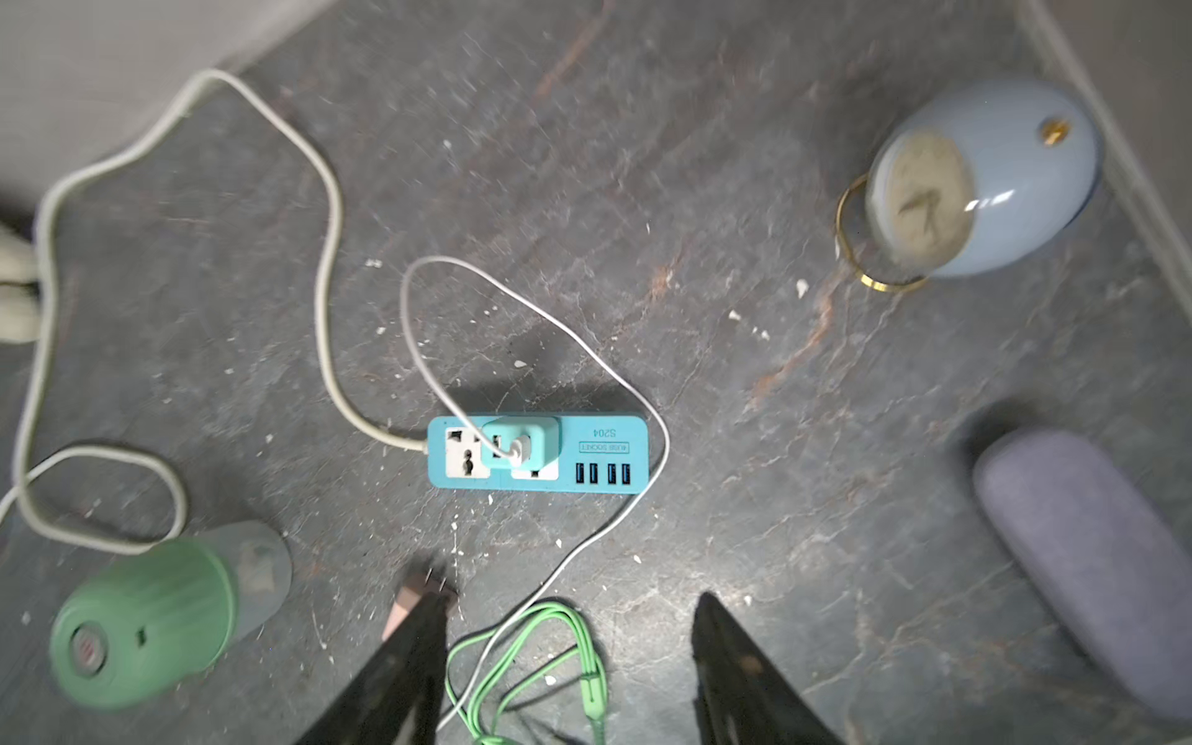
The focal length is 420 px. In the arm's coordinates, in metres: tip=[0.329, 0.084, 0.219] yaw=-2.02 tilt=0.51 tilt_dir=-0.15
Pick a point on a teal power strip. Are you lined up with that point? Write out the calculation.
Teal power strip: pixel (602, 464)
Where the gripper would land: (623, 462)
Gap right in the image ≈ -0.013 m
Gap up in the image ≈ -0.002 m
Image right, in the arm's axes = (cos(yaw), sin(yaw)) = (cos(-2.02), sin(-2.02)) = (-0.434, -0.901)
Image up, in the arm's axes = (-sin(yaw), cos(yaw)) = (0.901, -0.434)
Move = gap right × image right + gap up × image up = -0.013 × (-0.434, -0.901) + (-0.002) × (0.901, -0.434) = (0.004, 0.013) m
New position = tip + move = (0.329, 0.084) + (0.004, 0.013) = (0.333, 0.097) m
Length of the move = √(0.004² + 0.013²) = 0.014 m
Lined up (within 0.02 m)? 0.014 < 0.02, so yes
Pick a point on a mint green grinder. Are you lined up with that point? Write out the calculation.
Mint green grinder: pixel (151, 622)
Where the gripper would land: (623, 462)
Gap right in the image ≈ -0.282 m
Gap up in the image ≈ -0.089 m
Image right, in the arm's axes = (cos(yaw), sin(yaw)) = (cos(-2.02), sin(-2.02)) = (-0.434, -0.901)
Image up, in the arm's axes = (-sin(yaw), cos(yaw)) = (0.901, -0.434)
Move = gap right × image right + gap up × image up = -0.282 × (-0.434, -0.901) + (-0.089) × (0.901, -0.434) = (0.042, 0.293) m
New position = tip + move = (0.329, 0.084) + (0.042, 0.293) = (0.371, 0.377) m
Length of the move = √(0.042² + 0.293²) = 0.296 m
Lined up (within 0.02 m)? 0.296 ≥ 0.02, so no
